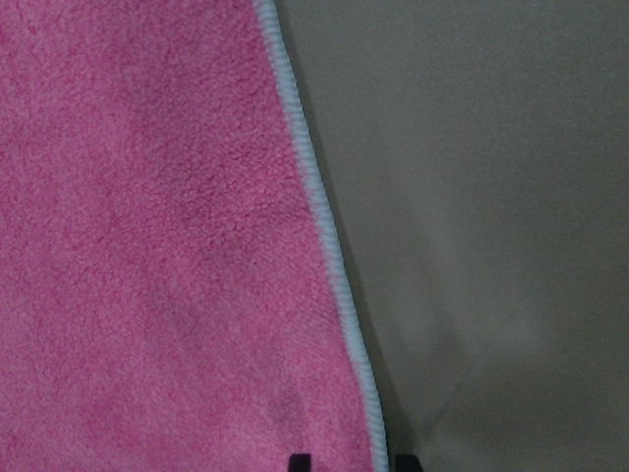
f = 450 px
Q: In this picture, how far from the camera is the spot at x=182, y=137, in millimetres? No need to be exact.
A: 165 millimeters.
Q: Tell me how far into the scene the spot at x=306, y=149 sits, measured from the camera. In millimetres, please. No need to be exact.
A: 151 millimeters.
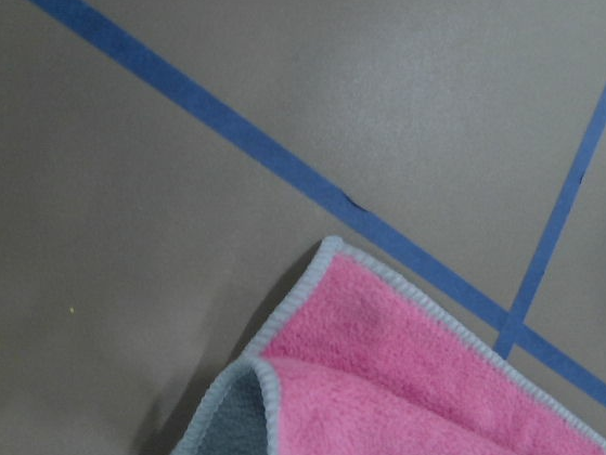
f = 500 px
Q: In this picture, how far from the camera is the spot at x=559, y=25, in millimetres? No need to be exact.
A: 237 millimeters.
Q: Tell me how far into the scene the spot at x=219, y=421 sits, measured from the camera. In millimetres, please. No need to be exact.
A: 164 millimeters.
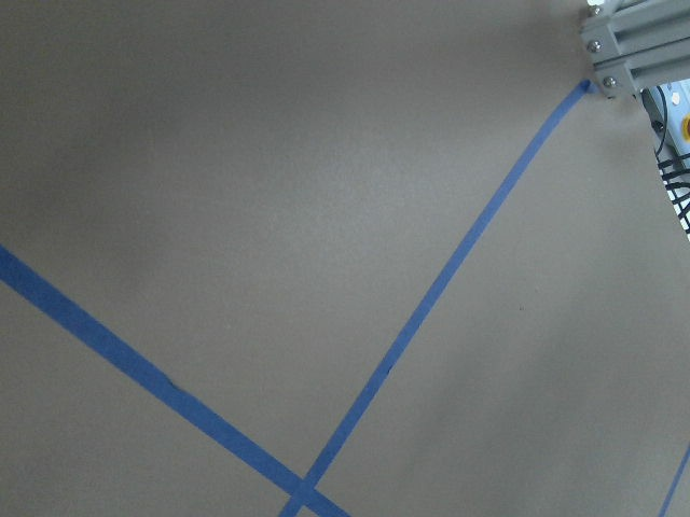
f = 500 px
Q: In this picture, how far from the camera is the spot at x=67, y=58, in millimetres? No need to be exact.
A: 205 millimeters.
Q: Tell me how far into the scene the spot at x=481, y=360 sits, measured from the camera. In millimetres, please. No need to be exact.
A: 346 millimeters.
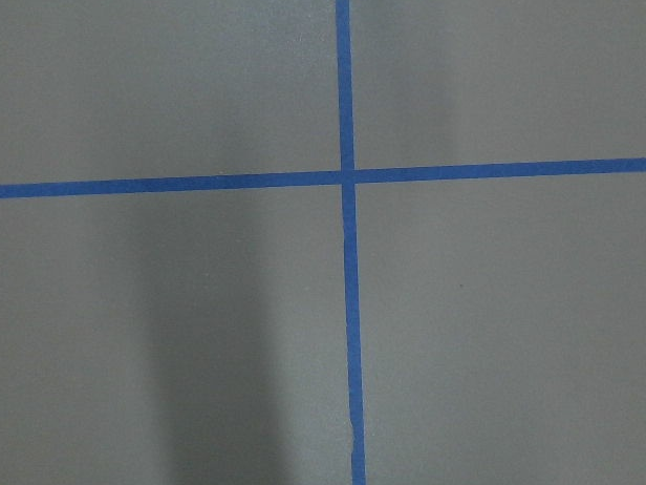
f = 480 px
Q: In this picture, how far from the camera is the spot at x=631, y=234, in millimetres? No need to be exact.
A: 365 millimeters.
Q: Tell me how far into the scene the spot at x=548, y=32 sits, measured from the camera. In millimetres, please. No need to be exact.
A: 358 millimeters.
